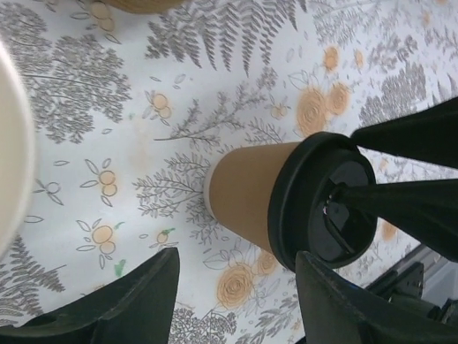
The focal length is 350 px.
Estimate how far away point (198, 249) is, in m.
0.273
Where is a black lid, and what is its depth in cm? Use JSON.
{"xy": [327, 163], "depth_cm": 18.7}
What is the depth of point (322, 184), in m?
0.182
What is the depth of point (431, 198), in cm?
16.7
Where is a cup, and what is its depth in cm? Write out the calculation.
Pixel: (268, 192)
Opposite edges: (286, 143), (294, 270)
Apparent size = √((294 − 286)² + (270 − 143)²) = 127 px
Physical size ≈ 7.3 cm
Depth = focal length × physical size / apparent size = 350 × 7.3 / 127 = 20.1 cm
